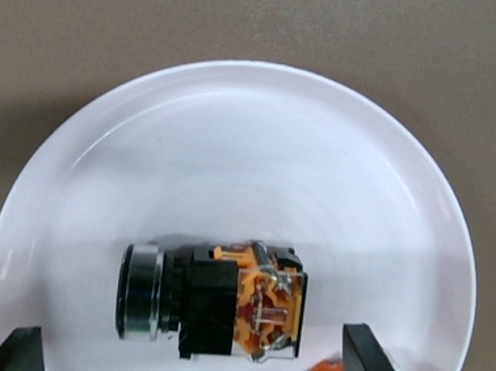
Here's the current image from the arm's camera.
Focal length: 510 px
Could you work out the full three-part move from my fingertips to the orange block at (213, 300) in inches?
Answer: right 0.3 inches, up 0.2 inches and forward 0.6 inches
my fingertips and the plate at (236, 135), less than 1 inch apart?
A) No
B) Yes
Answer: A) No
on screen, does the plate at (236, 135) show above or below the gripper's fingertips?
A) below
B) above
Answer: B) above
